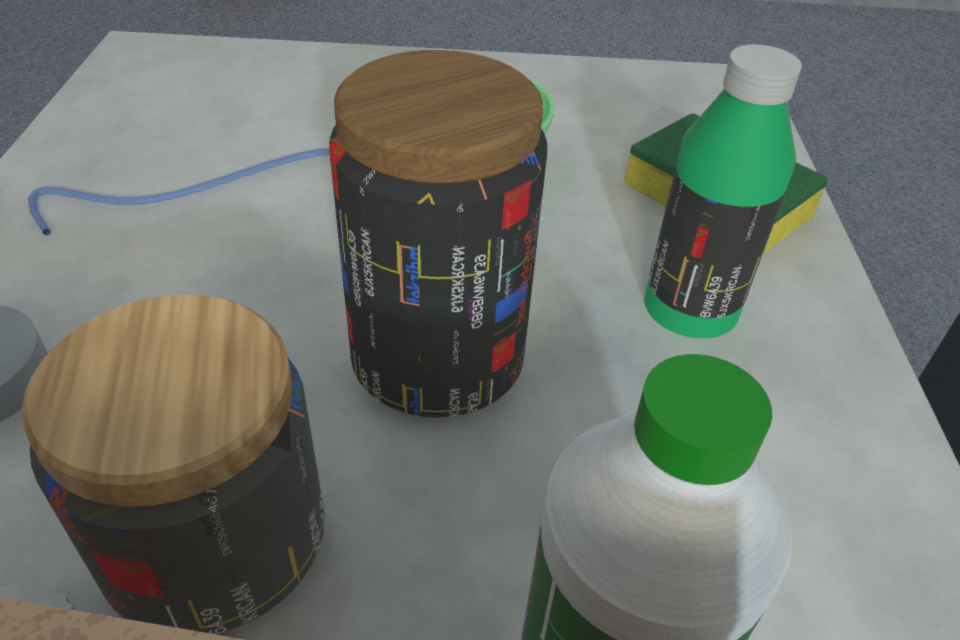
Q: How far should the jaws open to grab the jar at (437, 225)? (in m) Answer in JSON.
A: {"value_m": 0.080}
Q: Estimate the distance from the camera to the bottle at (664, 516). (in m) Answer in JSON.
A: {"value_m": 0.193}
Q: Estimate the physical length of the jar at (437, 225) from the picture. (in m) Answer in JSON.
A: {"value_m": 0.159}
